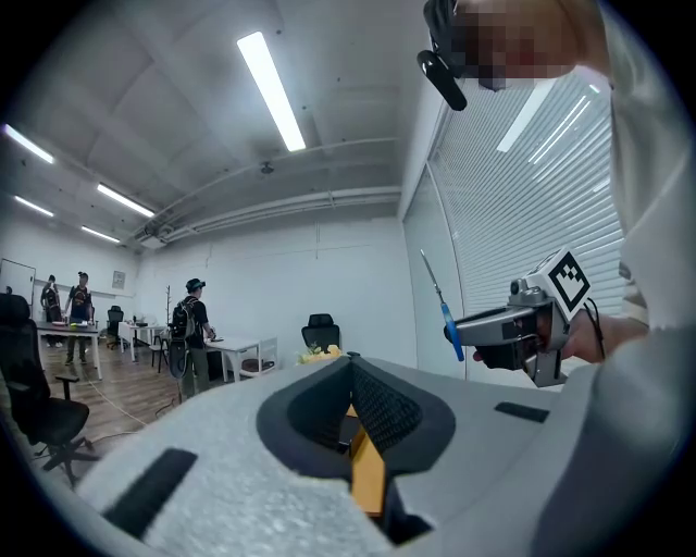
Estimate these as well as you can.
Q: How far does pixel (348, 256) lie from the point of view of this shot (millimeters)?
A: The camera is 2578 millimeters from pixel (348, 256).
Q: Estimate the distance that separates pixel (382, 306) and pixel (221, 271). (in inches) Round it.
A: The distance is about 123 inches.
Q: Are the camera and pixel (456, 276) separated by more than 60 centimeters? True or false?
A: true
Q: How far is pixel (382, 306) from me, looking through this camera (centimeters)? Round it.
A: Around 233 centimeters.
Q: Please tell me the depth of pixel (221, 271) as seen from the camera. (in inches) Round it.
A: Somewhere near 111 inches.
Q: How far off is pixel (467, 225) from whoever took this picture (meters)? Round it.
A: It's 0.88 meters away.
